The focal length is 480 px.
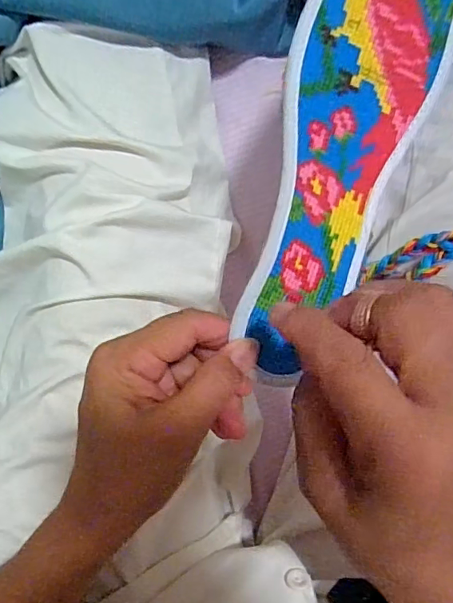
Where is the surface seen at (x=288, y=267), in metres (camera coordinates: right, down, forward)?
(0.028, -0.013, 0.238)

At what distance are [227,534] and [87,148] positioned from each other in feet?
0.91

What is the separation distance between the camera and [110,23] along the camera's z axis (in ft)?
1.10

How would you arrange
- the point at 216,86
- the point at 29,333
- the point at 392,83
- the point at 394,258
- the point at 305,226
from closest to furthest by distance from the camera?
the point at 305,226, the point at 392,83, the point at 29,333, the point at 394,258, the point at 216,86

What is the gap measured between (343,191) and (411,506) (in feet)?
0.52

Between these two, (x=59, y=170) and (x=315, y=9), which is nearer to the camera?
(x=315, y=9)

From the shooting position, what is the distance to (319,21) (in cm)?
26.2

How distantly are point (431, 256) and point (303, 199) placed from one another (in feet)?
0.46

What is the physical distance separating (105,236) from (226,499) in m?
0.21

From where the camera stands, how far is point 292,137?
24.9cm

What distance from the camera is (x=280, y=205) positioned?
0.777 feet

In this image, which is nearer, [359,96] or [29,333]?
[359,96]

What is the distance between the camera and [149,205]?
307 mm

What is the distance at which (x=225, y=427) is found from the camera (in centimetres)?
23.3

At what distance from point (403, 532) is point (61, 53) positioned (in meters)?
0.33

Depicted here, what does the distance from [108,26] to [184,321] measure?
0.22 metres

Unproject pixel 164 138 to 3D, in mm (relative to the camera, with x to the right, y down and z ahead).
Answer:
(-44, -105, 344)

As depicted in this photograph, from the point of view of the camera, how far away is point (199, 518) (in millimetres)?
319

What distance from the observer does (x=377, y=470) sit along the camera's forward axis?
0.524 feet

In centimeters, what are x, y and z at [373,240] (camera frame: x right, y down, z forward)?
(10.8, -4.1, 39.1)

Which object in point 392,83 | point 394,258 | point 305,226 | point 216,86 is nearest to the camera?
point 305,226

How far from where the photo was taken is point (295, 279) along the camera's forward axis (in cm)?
24.0

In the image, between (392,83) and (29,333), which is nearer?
(392,83)
